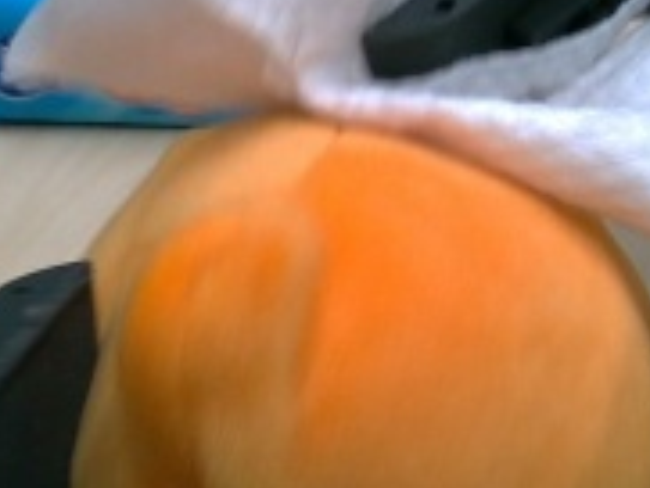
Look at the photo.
### I'd like the distance from the camera to the surface at <195, 19>. Round it.
roughly 9 centimetres

### The surface at <644, 80> is how far from the camera? Round it.
roughly 11 centimetres

### Camera-to-toy at <357, 328> range? Round it.
roughly 8 centimetres

### Estimate the distance between the camera and the surface at <389, 479>. Round it.
roughly 7 centimetres

### Which one is deeper in the image, the surface at <500, 464> or the surface at <267, 41>?
the surface at <267, 41>

### Depth estimate for the surface at <371, 346>, please. Round it.
roughly 8 centimetres

